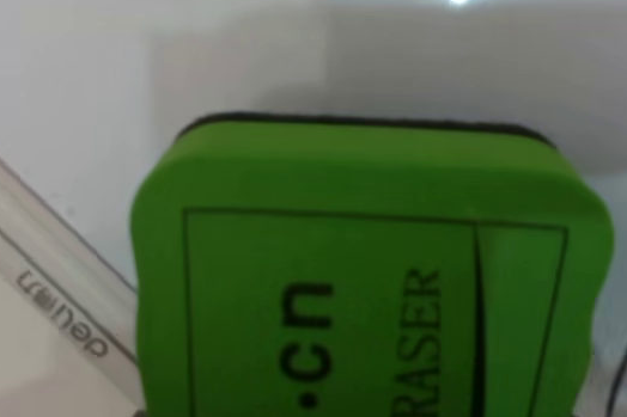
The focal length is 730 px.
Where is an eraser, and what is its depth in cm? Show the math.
Pixel: (364, 354)
Opposite edges: (138, 329), (590, 329)
Span in pixels = 590 - 138 = 452 px
True span: about 5.3 cm
Distance from the camera = focal length * true span / span in pixels = 730 * 5.3 / 452 = 8.6 cm
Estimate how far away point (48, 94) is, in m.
0.13
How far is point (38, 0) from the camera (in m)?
0.12
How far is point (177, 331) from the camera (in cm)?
8.7
